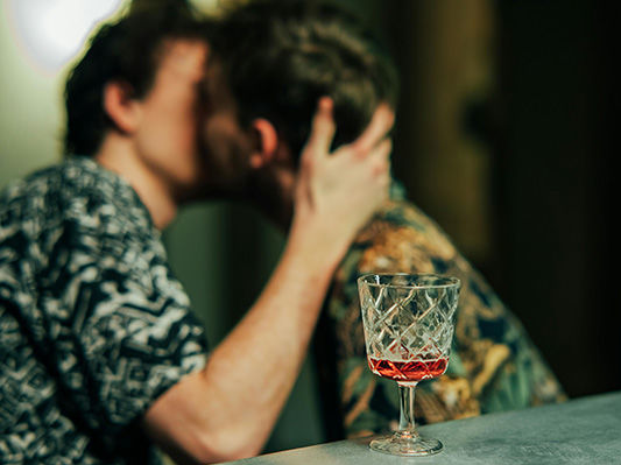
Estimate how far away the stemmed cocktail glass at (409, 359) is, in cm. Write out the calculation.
Edges: (409, 273), (409, 456)
Actual size ≈ 16.3 cm
Apparent size = 456 - 273 = 183 px
Focal length ≈ 740 px
Depth = focal length · actual size / apparent size = 740 · 16.3 / 183 = 65.9 cm
